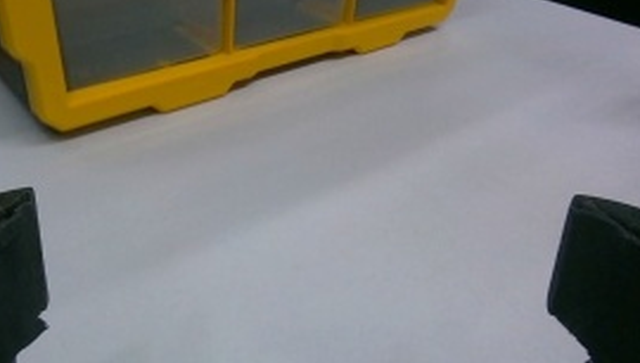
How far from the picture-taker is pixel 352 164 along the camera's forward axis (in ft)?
1.029

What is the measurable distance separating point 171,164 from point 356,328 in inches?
5.52

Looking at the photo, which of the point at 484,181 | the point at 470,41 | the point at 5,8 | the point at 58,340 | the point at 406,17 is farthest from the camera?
the point at 470,41

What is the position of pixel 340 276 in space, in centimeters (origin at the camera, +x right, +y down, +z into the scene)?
(0.9, 4.4, 24.0)

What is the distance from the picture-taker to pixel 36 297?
0.079 meters

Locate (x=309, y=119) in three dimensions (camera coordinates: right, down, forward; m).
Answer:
(-0.008, -0.041, 0.349)

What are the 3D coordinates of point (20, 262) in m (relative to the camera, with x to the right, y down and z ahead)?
(-0.046, 0.013, 0.074)

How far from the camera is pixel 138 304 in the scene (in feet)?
0.679

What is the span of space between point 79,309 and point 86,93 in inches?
5.64

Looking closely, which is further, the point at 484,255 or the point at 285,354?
the point at 484,255

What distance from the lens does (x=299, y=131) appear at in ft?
1.097

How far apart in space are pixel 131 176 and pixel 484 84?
0.291 metres

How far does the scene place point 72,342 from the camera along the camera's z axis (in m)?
0.188

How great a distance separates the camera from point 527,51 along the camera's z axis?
0.502m

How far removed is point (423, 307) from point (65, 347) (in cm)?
15.1

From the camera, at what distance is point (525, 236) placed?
0.933 feet

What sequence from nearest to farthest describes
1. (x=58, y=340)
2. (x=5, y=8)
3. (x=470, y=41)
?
(x=58, y=340), (x=5, y=8), (x=470, y=41)

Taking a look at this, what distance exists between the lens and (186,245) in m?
0.238

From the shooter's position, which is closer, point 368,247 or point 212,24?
point 368,247

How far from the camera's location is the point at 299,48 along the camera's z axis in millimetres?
396

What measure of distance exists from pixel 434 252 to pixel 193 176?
13.3 centimetres

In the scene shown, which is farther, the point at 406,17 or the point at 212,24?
the point at 406,17

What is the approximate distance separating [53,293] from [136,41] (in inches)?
6.61
